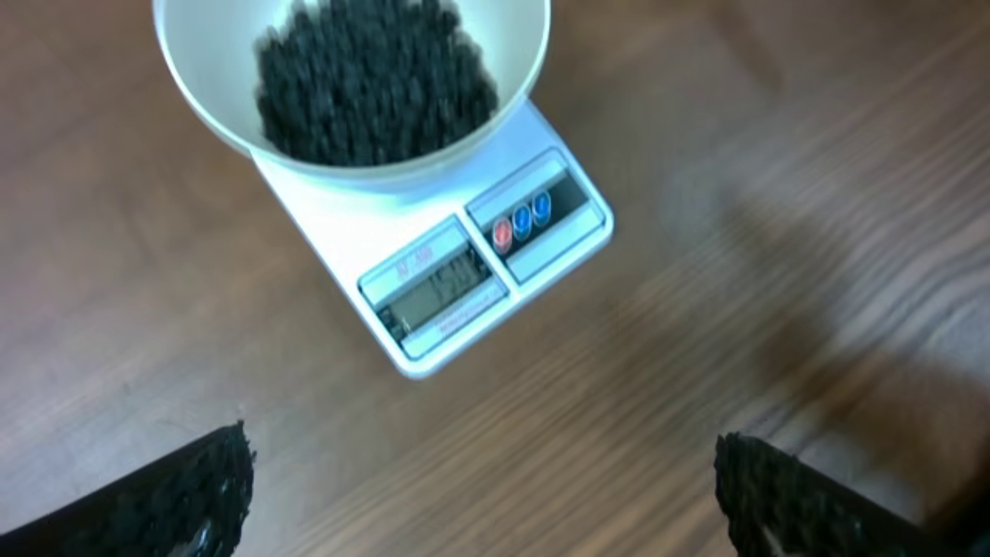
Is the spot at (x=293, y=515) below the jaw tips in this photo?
yes
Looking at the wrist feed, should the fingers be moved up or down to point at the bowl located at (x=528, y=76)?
up
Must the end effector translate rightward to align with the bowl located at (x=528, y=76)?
yes
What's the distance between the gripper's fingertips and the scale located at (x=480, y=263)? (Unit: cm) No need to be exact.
19 cm
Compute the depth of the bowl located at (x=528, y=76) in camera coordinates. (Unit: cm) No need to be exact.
21 cm
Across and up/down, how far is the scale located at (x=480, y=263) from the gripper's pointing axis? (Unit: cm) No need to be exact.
1 cm left; 4 cm down
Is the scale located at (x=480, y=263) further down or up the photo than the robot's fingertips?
up
